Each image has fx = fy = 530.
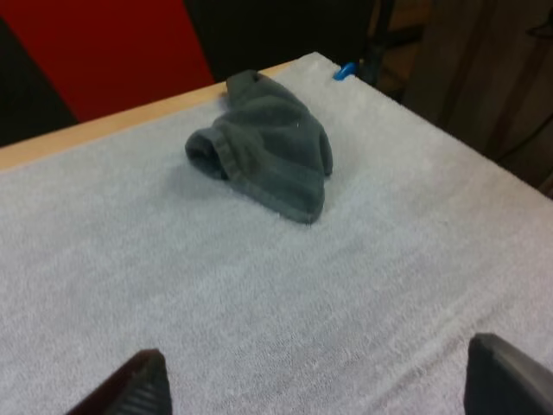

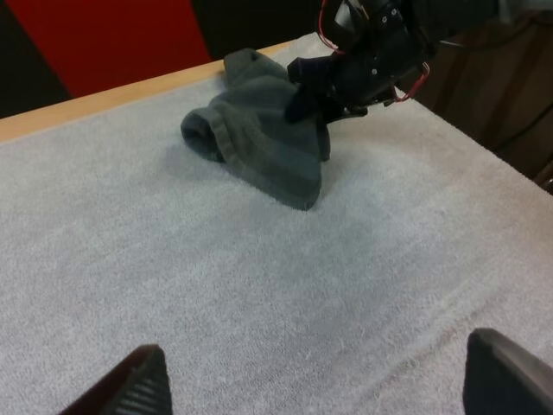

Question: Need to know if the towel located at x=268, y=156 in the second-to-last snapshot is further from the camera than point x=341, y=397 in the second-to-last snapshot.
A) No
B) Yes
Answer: B)

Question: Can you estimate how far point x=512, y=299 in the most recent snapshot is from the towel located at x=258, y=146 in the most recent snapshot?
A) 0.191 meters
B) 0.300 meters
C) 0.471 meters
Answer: B)

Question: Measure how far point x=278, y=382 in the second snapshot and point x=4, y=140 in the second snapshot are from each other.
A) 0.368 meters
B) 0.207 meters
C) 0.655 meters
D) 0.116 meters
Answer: A)

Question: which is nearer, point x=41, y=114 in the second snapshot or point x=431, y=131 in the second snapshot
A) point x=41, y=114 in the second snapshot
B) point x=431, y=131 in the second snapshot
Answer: A)

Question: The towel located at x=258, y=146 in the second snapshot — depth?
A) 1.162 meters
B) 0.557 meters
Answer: B)

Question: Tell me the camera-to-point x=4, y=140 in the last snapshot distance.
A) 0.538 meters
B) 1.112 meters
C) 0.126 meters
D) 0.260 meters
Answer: A)

